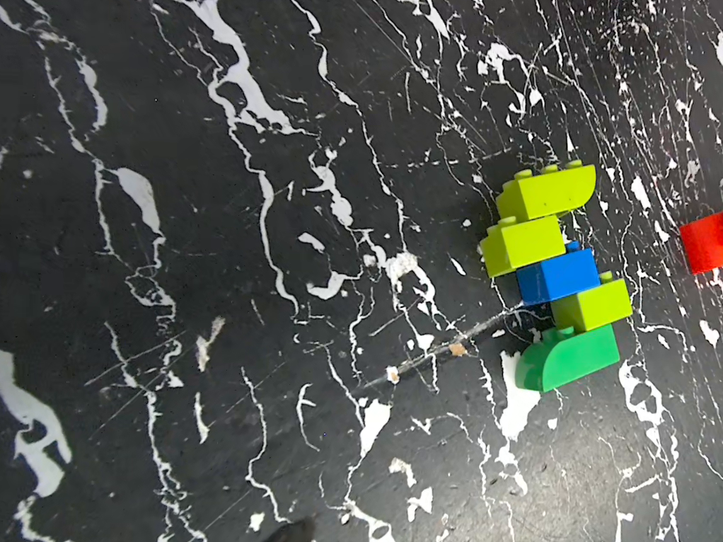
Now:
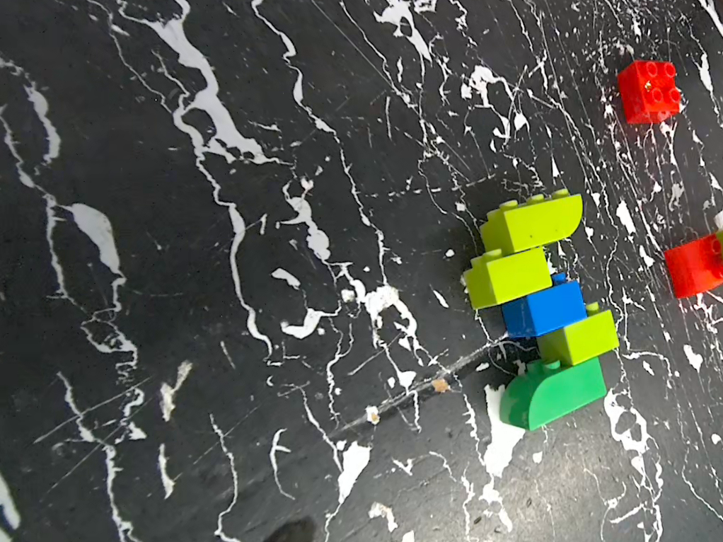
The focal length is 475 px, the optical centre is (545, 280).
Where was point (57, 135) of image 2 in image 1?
[105, 105]
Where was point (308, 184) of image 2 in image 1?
[332, 154]
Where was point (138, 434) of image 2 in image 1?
[176, 382]
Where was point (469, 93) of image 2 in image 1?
[485, 69]
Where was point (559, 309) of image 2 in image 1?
[572, 276]
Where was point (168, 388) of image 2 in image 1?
[203, 340]
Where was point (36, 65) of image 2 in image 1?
[86, 41]
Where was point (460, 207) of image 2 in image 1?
[477, 179]
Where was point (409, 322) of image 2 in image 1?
[428, 287]
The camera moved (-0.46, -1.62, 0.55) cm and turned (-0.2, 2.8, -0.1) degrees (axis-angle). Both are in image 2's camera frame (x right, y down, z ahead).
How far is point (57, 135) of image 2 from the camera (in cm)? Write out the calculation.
Match in image 1: (105, 105)
Lens distortion: small, but non-square pixels can throw off triangulation
Depth ~ 17.1 cm
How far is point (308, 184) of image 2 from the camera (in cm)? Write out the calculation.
Match in image 1: (332, 154)
Lens distortion: small, but non-square pixels can throw off triangulation
Depth ~ 21.1 cm
